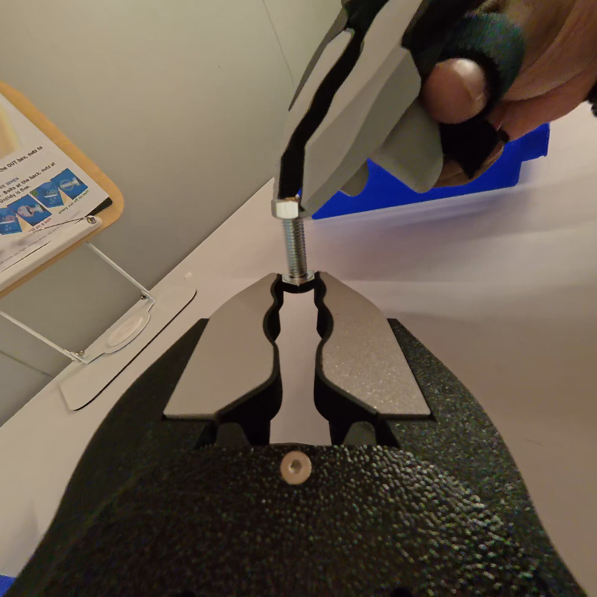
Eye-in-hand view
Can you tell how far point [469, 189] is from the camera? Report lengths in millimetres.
275mm
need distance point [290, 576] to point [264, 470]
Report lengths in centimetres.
1.5cm
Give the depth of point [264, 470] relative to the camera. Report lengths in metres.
0.049m
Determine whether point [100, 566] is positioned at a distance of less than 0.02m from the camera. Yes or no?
No
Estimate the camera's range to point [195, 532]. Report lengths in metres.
0.042m
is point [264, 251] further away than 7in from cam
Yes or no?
Yes
